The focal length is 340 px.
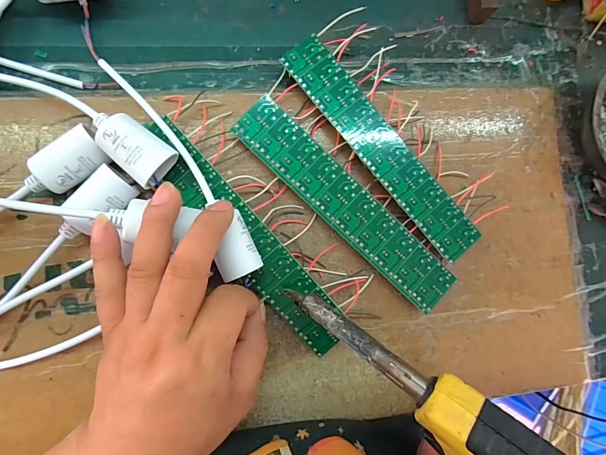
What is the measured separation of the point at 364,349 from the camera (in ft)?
0.645

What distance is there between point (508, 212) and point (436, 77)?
0.131 m

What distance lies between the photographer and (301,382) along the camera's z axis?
25.9cm

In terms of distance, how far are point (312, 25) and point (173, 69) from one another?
0.118 m

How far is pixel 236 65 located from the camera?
27.2 centimetres

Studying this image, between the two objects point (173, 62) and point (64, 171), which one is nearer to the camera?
point (64, 171)

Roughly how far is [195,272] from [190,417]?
7.3cm

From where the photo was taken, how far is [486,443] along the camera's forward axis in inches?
6.36

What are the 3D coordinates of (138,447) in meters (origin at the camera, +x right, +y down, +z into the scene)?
(-0.084, 0.112, 0.175)

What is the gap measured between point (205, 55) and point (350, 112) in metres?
0.122

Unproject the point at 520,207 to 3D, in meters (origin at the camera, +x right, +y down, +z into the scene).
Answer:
(0.189, -0.017, 0.298)

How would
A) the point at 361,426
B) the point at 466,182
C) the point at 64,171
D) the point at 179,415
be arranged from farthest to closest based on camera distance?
the point at 466,182, the point at 361,426, the point at 64,171, the point at 179,415

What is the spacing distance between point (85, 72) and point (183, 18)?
8.4 cm

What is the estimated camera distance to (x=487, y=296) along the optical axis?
0.287 metres

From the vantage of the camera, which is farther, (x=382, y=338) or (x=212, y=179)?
(x=382, y=338)

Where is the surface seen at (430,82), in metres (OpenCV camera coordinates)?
(0.109, -0.124, 0.294)

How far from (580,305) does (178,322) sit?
0.332 metres

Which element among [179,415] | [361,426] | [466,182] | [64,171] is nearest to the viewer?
[179,415]

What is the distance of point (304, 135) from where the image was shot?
257 mm

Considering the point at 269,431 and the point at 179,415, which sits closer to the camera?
the point at 179,415

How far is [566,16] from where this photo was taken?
1.042 ft

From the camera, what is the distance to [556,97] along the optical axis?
309mm

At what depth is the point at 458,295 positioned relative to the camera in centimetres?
28.3
